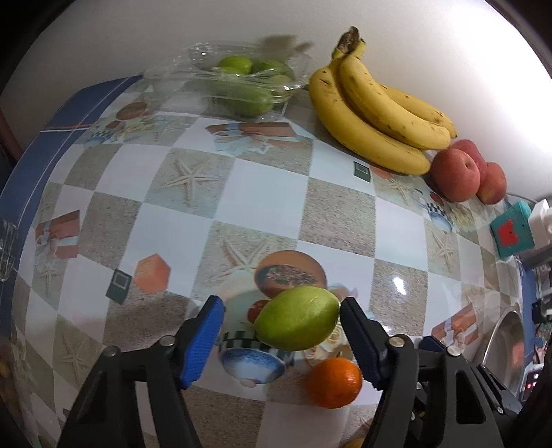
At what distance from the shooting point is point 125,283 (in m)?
0.130

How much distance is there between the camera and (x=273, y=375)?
12.7 cm

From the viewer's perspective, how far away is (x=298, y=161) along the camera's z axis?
0.190m

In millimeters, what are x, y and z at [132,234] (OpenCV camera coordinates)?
(-120, -7, 143)

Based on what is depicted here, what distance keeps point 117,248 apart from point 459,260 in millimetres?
352

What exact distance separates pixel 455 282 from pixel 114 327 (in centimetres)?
33.0

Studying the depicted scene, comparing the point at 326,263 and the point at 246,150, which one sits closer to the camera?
the point at 326,263

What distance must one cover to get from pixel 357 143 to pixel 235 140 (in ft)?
0.408

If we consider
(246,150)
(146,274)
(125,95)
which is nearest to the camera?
(146,274)

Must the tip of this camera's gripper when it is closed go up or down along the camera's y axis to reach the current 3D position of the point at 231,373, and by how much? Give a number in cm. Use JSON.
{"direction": "down", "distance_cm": 5.5}

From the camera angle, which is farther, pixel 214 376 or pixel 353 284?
pixel 353 284

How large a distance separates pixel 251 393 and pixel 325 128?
25.2cm

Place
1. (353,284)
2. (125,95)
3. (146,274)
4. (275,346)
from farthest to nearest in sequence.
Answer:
(125,95) → (353,284) → (146,274) → (275,346)

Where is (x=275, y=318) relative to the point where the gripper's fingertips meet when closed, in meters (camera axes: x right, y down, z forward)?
(-0.002, 0.006, -0.020)

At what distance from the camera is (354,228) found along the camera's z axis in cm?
17.3

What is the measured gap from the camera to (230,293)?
5.62 inches

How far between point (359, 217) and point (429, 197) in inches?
4.86

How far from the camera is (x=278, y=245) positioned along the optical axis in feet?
0.521

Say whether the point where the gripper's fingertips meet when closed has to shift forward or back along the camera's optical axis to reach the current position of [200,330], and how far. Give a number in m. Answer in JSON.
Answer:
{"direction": "back", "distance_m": 0.049}

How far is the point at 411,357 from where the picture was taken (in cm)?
6.0

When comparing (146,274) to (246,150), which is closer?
(146,274)

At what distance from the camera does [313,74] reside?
0.569 feet

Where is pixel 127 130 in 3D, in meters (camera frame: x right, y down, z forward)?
(-0.183, -0.136, 0.179)

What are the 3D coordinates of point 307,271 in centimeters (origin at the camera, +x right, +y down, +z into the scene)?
(2.1, 2.2, 15.6)

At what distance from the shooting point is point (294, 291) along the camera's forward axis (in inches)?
4.69

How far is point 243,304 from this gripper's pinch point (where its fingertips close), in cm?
2.8

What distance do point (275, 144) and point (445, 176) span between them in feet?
0.700
